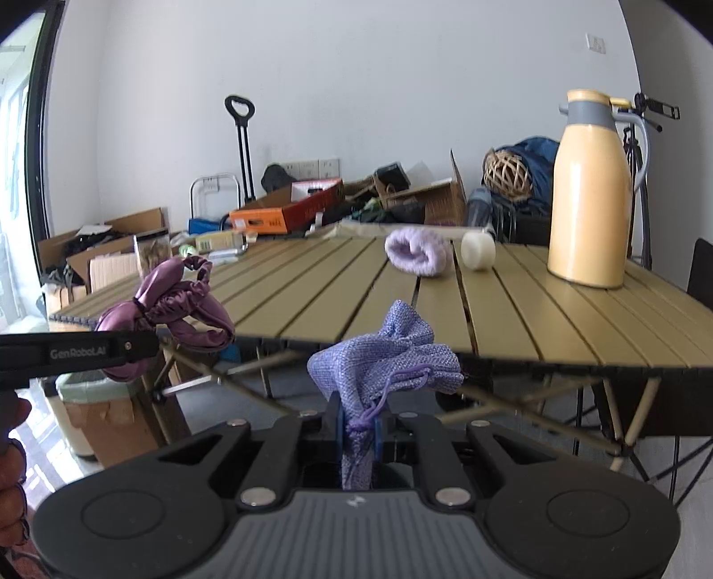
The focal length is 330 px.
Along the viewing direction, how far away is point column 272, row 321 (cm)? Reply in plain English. Approximately 34.2cm.
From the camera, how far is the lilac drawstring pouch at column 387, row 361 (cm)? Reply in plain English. I'd say 14.7cm.
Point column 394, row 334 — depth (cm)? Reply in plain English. About 17.0cm from the camera.
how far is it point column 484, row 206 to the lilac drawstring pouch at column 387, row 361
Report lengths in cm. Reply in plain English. I get 85.1cm.
